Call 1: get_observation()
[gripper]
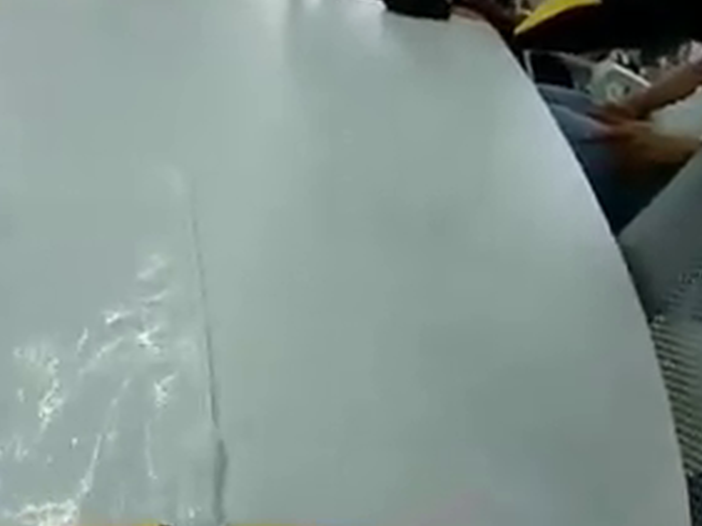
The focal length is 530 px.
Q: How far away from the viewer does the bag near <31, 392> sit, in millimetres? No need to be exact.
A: Roughly 138 mm
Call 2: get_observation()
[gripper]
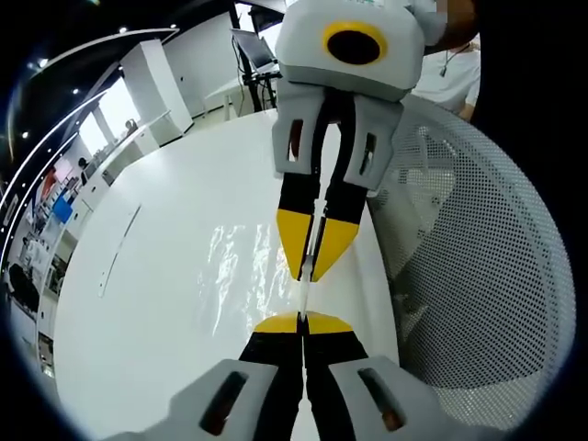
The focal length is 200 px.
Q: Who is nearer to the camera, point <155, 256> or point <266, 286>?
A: Point <266, 286>
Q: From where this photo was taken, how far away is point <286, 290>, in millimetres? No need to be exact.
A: Roughly 223 mm
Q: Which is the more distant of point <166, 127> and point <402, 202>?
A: Point <166, 127>
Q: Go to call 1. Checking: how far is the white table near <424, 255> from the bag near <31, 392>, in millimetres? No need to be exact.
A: Roughly 165 mm
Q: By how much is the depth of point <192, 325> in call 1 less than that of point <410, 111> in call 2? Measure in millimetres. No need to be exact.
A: 28 mm
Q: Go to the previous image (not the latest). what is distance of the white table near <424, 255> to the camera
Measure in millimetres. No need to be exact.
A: Roughly 230 mm
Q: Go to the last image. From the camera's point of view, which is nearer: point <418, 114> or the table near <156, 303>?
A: Point <418, 114>
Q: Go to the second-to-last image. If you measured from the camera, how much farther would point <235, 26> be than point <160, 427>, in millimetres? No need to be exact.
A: Roughly 329 mm
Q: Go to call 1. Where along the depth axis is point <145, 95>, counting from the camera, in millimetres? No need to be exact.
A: Roughly 314 mm
